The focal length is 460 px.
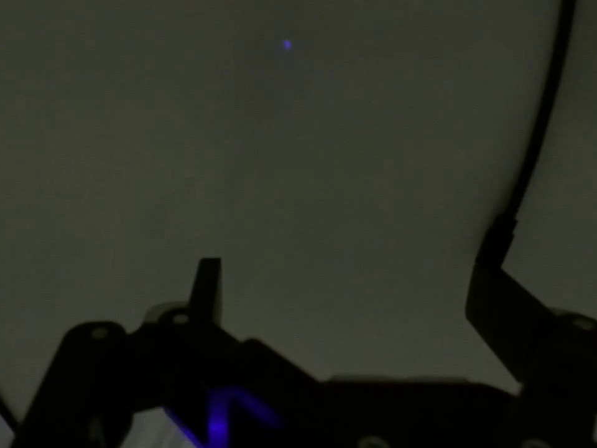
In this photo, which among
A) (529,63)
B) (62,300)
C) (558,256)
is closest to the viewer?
(529,63)

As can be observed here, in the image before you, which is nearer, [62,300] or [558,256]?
[558,256]

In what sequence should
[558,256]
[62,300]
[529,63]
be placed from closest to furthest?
[529,63] → [558,256] → [62,300]

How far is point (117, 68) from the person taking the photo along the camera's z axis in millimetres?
165

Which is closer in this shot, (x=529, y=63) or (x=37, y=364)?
(x=529, y=63)

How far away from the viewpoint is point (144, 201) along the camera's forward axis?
0.182 m

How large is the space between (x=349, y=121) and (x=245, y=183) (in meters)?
0.045

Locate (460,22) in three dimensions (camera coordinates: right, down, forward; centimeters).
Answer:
(5.2, -6.6, 15.3)

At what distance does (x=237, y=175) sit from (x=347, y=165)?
1.66 inches

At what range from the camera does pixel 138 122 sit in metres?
0.171

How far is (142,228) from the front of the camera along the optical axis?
0.186 metres

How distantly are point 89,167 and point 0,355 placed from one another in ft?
0.368

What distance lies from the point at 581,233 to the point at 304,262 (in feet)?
0.335

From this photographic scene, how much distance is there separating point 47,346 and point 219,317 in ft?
0.408

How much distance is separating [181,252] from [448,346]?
118mm

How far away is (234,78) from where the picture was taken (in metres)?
0.163

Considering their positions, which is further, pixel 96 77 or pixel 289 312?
pixel 289 312

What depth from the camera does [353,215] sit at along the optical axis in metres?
0.178

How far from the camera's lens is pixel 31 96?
0.170 m

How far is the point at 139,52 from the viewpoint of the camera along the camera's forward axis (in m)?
0.163

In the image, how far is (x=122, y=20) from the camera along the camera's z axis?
0.522 ft

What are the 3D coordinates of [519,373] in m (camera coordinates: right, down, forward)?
(0.063, 0.043, 0.136)

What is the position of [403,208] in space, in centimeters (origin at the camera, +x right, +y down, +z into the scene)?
(3.9, -0.6, 17.6)
